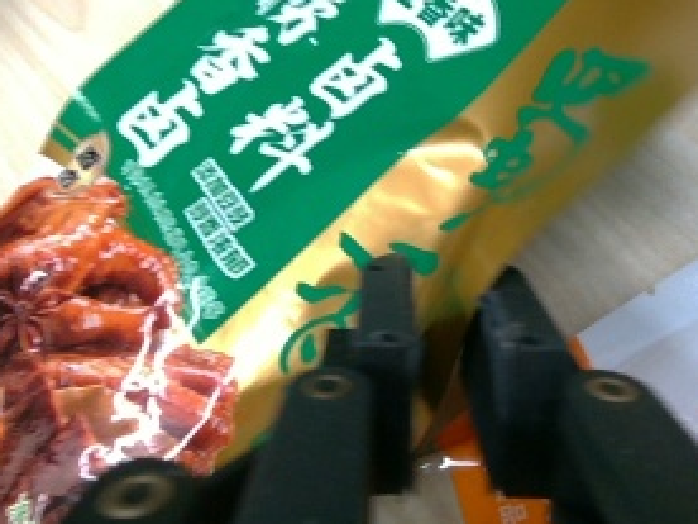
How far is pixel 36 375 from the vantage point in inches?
5.64

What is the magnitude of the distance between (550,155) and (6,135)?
18.8 centimetres

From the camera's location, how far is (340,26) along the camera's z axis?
151 millimetres

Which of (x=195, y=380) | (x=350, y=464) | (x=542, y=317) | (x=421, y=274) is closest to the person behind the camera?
(x=350, y=464)

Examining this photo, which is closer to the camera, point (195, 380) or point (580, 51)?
point (580, 51)

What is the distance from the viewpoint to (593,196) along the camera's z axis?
134 millimetres

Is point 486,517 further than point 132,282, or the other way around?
point 132,282

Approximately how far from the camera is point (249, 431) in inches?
4.06

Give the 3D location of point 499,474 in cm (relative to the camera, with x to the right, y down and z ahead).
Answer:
(2.1, 2.9, 7.4)

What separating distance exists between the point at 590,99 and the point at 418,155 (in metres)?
0.033

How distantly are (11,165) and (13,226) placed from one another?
34mm

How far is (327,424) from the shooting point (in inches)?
2.46

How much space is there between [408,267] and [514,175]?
0.083 ft

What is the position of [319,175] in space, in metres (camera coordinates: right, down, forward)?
(-0.006, -0.019, 0.121)

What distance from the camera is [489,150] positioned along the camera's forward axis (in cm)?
10.2

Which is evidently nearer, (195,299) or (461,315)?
(461,315)

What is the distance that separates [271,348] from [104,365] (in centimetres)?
4.6

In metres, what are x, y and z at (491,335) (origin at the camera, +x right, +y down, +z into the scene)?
(0.020, 0.010, 0.077)

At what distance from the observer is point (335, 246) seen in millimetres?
110

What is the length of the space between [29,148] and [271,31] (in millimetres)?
97

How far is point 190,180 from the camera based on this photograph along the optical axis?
0.493 feet

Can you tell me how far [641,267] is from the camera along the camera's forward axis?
127mm

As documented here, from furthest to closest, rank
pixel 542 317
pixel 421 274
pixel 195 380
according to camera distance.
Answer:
1. pixel 195 380
2. pixel 421 274
3. pixel 542 317
